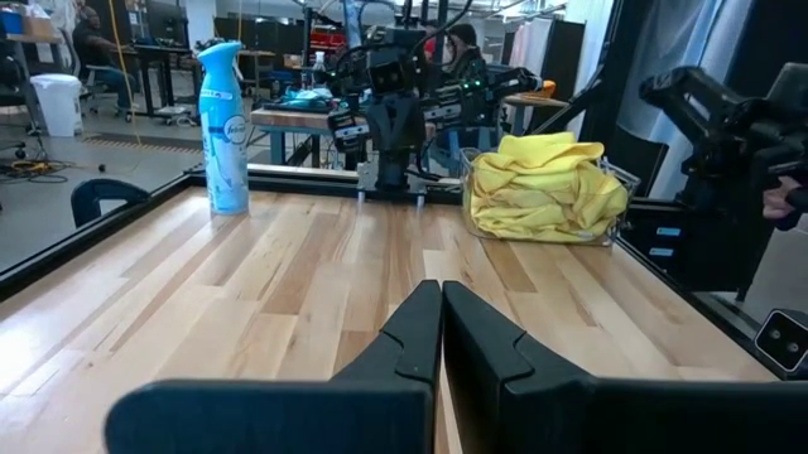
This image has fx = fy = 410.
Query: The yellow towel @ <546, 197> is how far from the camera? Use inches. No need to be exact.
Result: 24 in
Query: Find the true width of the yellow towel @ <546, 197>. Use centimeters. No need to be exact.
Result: 16 cm
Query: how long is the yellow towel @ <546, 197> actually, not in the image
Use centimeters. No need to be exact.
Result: 22 cm
